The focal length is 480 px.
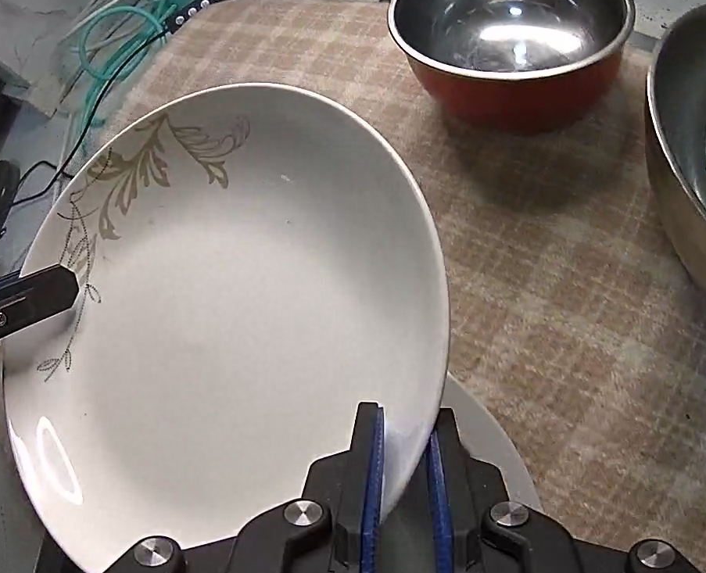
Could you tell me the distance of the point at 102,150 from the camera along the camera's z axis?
0.179 meters

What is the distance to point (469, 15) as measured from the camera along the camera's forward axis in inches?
8.59

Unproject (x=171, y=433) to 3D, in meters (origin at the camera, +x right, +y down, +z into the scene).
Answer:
(-0.065, 0.051, 0.158)

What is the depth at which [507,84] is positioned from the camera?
16.4 centimetres

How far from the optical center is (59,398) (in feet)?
0.554

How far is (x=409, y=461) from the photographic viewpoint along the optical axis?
106 mm

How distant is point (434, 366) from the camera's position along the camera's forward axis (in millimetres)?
114

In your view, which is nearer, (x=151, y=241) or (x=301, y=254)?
(x=301, y=254)

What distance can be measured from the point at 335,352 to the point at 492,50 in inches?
6.81

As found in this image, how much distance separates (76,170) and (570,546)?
1.610 feet

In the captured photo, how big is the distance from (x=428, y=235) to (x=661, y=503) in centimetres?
14.1

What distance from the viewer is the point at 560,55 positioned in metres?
0.200

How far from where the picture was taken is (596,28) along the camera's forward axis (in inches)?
7.13

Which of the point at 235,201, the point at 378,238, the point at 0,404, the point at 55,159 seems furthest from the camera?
the point at 55,159

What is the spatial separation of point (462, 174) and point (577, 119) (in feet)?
0.200

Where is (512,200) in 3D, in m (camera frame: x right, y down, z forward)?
(0.071, -0.039, 0.206)

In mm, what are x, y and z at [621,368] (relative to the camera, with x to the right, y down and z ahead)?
(105, 32, 166)

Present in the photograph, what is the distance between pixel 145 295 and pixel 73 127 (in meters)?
0.393

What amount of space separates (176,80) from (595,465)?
0.370m

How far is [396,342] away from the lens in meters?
0.135

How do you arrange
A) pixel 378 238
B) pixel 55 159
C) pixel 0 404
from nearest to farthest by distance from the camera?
pixel 378 238 → pixel 0 404 → pixel 55 159

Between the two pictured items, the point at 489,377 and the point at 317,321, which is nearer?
the point at 317,321

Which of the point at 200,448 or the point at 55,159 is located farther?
the point at 55,159
